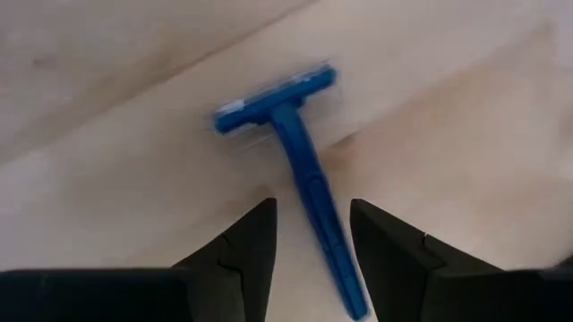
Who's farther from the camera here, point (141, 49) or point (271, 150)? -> point (271, 150)
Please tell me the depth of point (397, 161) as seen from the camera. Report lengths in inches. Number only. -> 5.1
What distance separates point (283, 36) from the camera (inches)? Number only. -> 3.8
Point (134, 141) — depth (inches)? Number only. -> 3.7
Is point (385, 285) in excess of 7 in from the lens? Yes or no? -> No.
